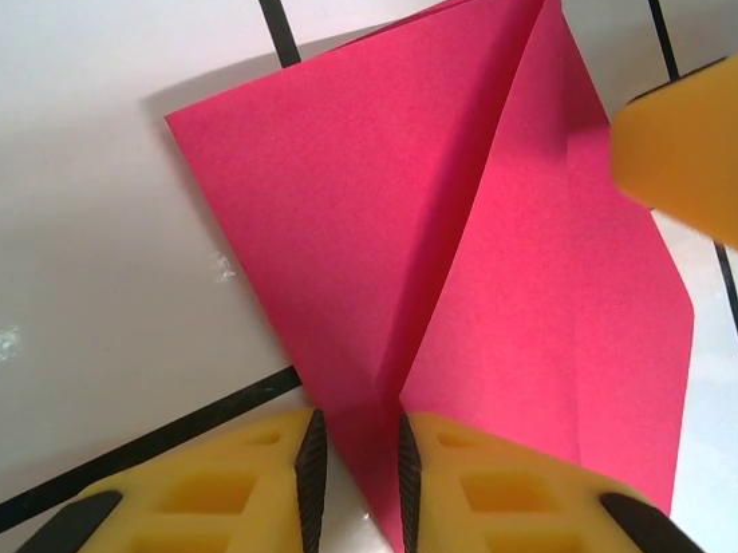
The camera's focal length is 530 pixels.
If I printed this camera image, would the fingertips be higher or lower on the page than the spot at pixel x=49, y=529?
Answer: In the camera image, the fingertips appear higher than the spot at pixel x=49, y=529.
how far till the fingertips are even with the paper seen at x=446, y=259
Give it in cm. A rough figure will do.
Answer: About 2 centimetres along the axis.
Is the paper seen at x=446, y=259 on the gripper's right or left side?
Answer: It's right for the paper seen at x=446, y=259.
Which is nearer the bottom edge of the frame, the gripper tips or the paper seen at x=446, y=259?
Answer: The gripper tips are closer to the bottom edge than the paper seen at x=446, y=259.
